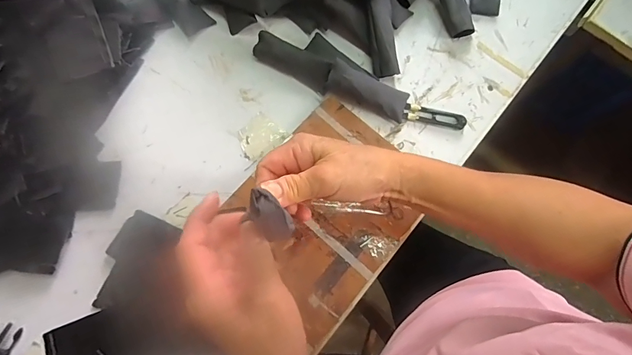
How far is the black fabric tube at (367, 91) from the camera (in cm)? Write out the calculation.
Endpoints: (328, 74), (405, 109)
True size ~ 10.2 cm
Size in the image = sqrt((405 - 328)**2 + (109 - 74)**2) = 85 px
Focal length ~ 390 px
Distance = focal length * true size / size in the image = 390 * 10.2 / 85 = 46.8 cm
